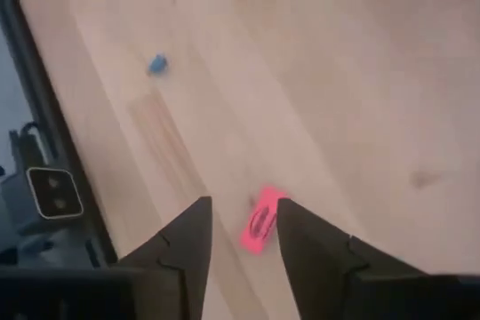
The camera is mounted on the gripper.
- Listing the pink clip @ (260, 219) and the tiny blue binder clip @ (157, 63) by position from left to right, someone accidentally reversed the order. Which ended up last, the tiny blue binder clip @ (157, 63) or the pink clip @ (260, 219)?
- The tiny blue binder clip
- To centre the tiny blue binder clip @ (157, 63) in a zoomed-in view, which direction should the view window pan, right or left?
- Left
